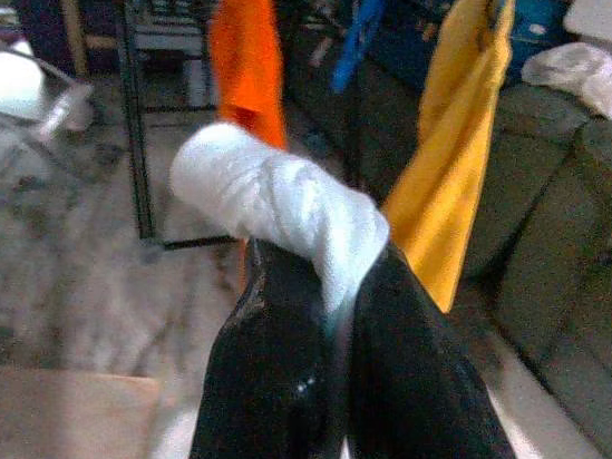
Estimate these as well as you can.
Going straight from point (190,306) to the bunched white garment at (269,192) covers 103 centimetres.
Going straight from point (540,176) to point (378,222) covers 97 centimetres.
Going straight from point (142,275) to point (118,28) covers 56 centimetres.
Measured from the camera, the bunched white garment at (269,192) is 7 centimetres away.
